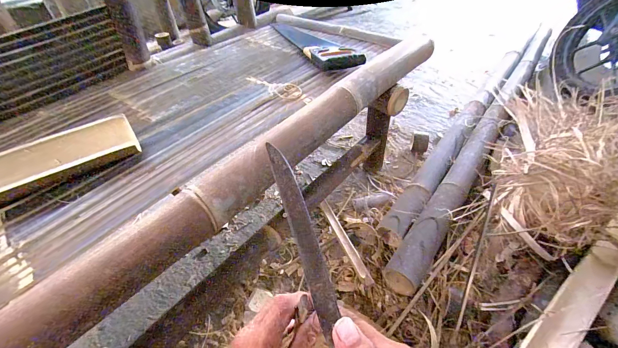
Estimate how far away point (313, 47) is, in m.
0.809
